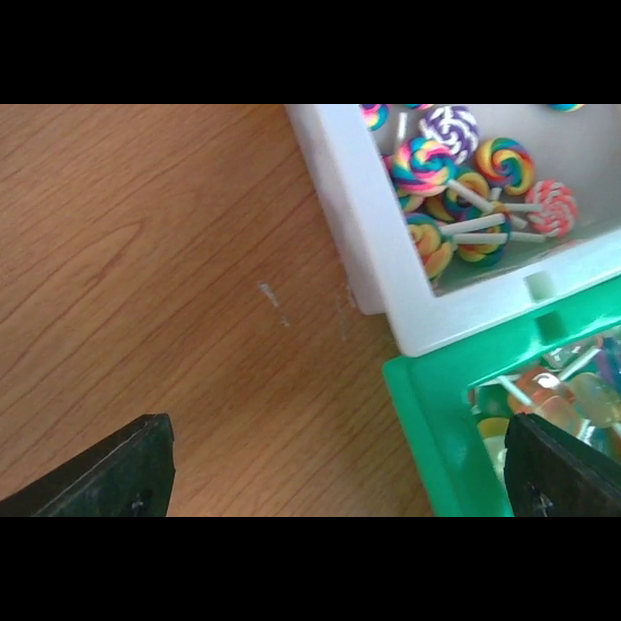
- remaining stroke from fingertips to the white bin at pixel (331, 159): 3.1 cm.
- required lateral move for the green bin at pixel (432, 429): Right.
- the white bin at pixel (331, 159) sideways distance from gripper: Left: 0.2 cm.
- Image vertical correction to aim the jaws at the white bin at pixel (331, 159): Up.
